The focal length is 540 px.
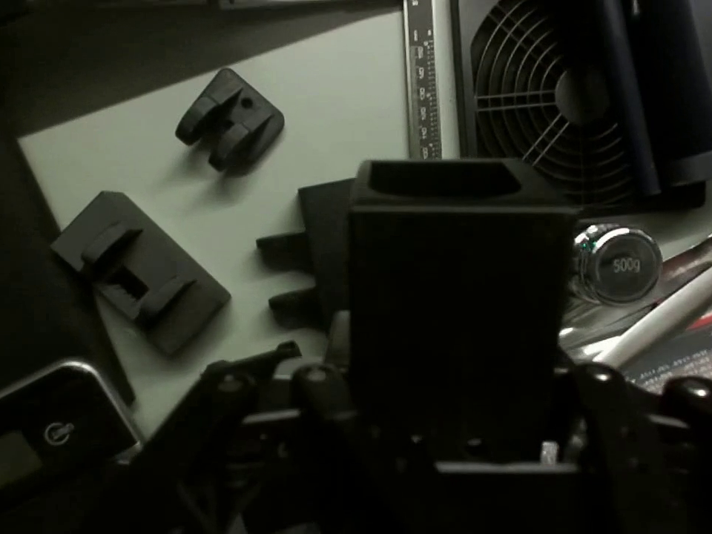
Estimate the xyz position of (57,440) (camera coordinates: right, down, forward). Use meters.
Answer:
(-0.139, 0.081, 0.247)

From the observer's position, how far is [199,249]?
279mm

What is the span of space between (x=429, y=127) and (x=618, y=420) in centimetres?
20.7

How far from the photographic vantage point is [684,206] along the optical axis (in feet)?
0.971

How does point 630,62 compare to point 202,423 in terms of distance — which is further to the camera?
point 630,62

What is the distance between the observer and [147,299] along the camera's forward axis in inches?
9.64

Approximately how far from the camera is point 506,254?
113mm

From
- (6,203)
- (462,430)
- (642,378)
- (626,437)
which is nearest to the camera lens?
(626,437)

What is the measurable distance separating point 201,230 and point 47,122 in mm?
91

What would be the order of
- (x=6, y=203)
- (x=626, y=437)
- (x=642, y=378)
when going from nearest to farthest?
(x=626, y=437), (x=6, y=203), (x=642, y=378)

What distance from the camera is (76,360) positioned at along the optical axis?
0.806 feet

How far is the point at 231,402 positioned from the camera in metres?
0.110

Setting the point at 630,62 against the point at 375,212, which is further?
the point at 630,62

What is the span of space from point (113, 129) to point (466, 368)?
0.224 metres

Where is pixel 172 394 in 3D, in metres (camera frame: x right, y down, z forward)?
(-0.098, 0.068, 0.285)

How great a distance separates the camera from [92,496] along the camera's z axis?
9.78 inches

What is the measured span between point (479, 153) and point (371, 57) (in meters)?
0.073

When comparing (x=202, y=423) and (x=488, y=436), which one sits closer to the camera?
(x=202, y=423)

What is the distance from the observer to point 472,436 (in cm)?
13.1

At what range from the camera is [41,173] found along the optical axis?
0.265 m

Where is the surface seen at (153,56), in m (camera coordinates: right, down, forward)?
(-0.100, -0.104, 0.265)

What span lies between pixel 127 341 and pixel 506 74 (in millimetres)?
238

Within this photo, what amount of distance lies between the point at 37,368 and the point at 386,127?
0.207m
